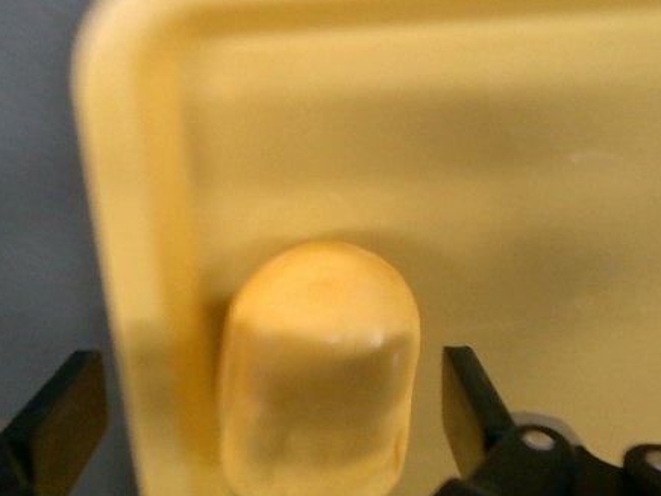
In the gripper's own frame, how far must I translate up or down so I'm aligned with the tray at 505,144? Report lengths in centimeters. In gripper coordinates, the vertical correction needed to align with the tray at 505,144 is 6.6 centimeters up.
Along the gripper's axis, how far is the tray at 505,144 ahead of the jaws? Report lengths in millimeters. To be level with the tray at 505,144, the gripper must still advance 49 millimeters.
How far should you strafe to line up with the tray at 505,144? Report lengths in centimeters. The left-right offset of the tray at 505,144 with respect to the end effector is 7.8 centimeters to the right.
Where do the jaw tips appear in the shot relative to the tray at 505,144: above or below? In the shot, the jaw tips are below the tray at 505,144.
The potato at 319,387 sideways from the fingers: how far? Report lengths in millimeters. The left/right displacement of the potato at 319,387 relative to the tool tip is 12 millimeters to the right.
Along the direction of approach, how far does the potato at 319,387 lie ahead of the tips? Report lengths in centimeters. Moving straight along its axis, the tool tip reaches the level of the potato at 319,387 after 0.6 centimeters.
